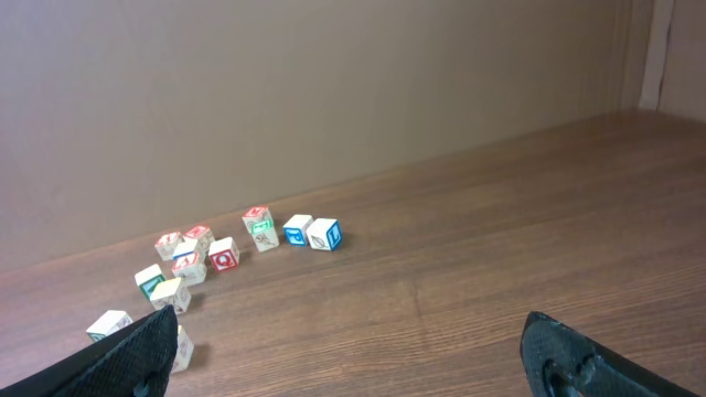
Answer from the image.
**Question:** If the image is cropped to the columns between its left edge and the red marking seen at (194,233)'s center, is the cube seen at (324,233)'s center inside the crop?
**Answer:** no

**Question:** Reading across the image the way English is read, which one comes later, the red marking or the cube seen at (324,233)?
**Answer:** the cube

